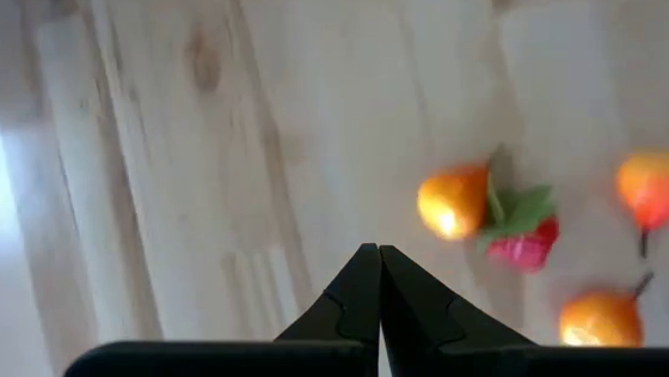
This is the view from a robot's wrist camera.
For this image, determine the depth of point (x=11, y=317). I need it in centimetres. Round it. I'd estimate 25 cm.
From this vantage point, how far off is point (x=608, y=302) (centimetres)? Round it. Roughly 16 cm from the viewpoint.
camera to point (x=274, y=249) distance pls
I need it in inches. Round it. Point (x=274, y=249) sits about 8 in away.
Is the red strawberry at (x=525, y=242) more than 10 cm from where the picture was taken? Yes.
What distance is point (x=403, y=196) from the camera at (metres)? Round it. 0.20 m or so.
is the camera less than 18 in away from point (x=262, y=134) Yes.
